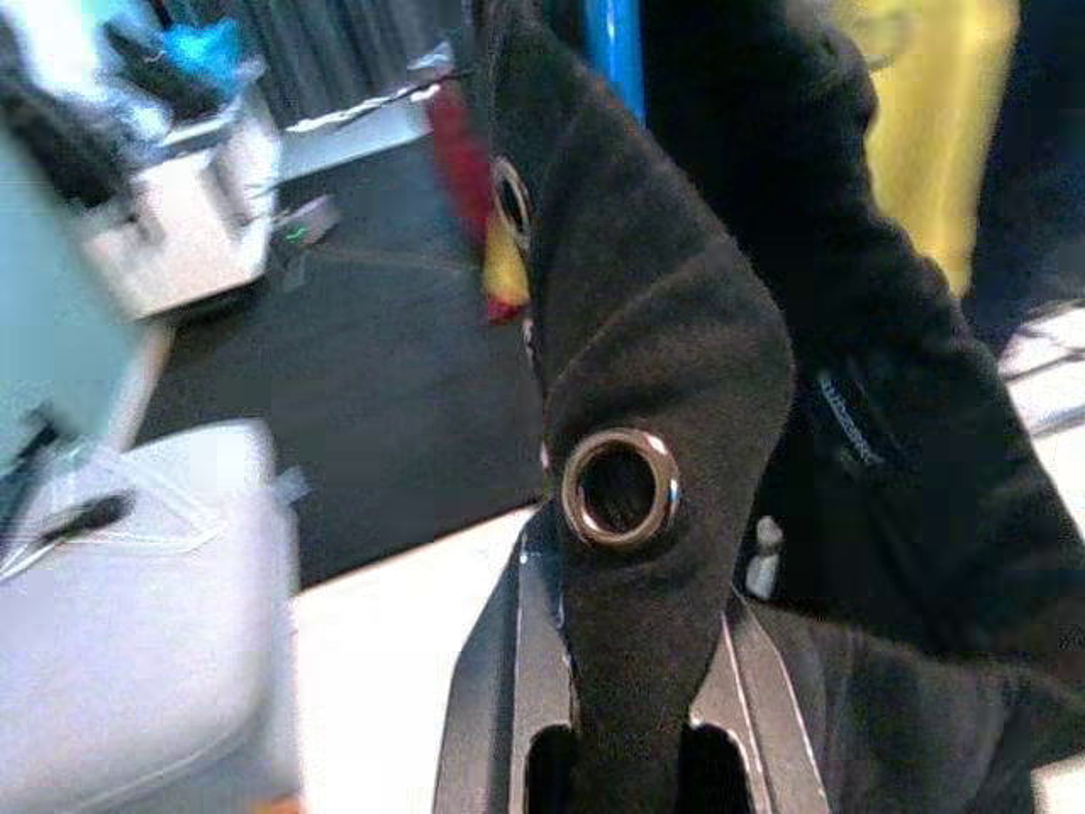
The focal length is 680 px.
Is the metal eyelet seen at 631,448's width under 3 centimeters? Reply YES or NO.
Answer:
YES
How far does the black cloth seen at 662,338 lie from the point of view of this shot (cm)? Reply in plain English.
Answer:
Approximately 6.8 centimeters.
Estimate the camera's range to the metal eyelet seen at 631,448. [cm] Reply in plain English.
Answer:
Around 6.7 centimeters.
